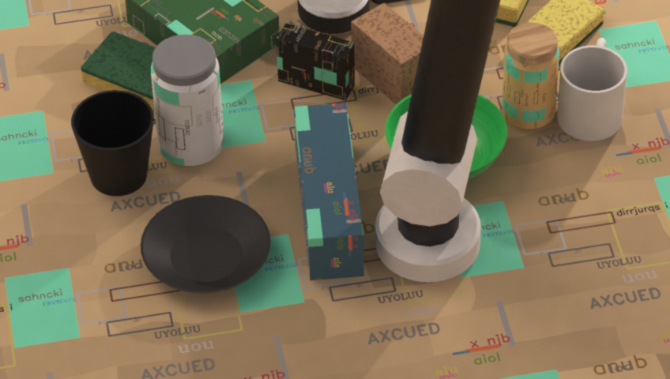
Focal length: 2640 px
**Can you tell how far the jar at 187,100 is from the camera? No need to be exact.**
~2.9 meters.

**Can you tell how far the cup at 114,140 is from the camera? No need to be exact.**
~3.0 meters.

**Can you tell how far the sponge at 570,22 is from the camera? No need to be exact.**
~3.1 meters.

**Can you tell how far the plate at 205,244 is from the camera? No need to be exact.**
~2.9 meters.

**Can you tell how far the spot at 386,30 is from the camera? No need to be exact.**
~3.0 meters.

